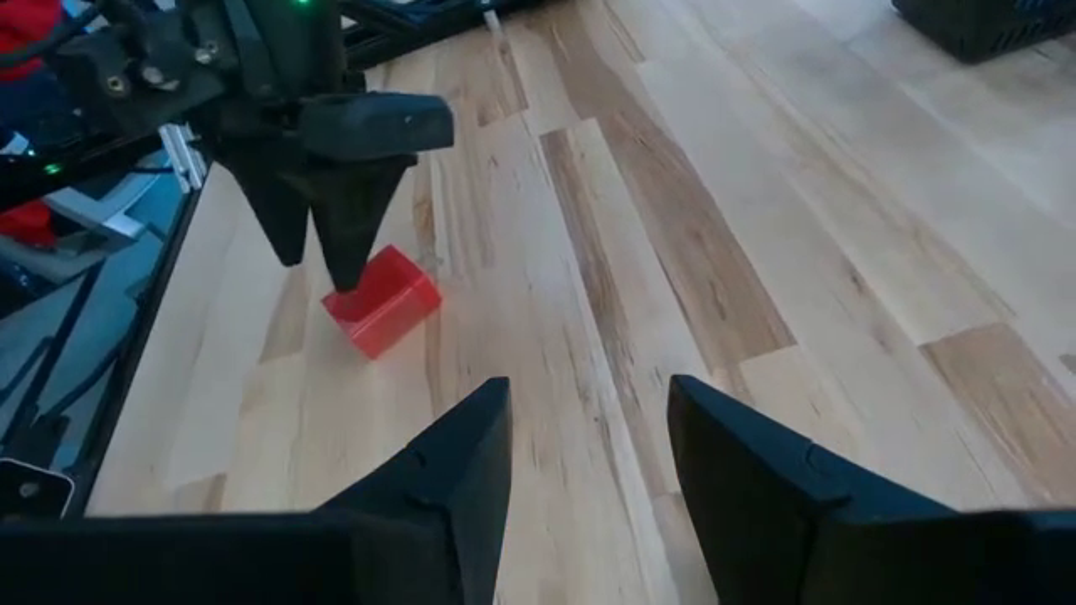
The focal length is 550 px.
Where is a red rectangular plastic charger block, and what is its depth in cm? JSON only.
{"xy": [394, 299], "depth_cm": 31.0}
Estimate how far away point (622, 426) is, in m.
0.25
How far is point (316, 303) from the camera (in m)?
0.37
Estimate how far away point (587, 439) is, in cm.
25.4
